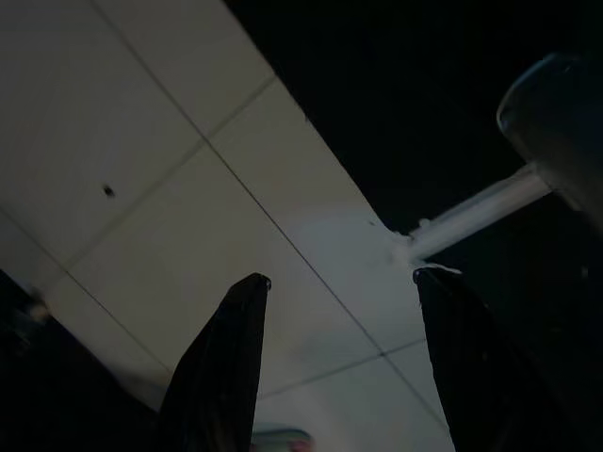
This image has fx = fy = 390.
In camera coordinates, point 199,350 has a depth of 7 cm.
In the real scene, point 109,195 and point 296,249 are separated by 44 cm, point to point.
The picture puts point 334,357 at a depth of 88 cm.
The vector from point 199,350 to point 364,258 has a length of 69 cm.
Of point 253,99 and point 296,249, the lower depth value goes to point 253,99.
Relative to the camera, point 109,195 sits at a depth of 86 cm.
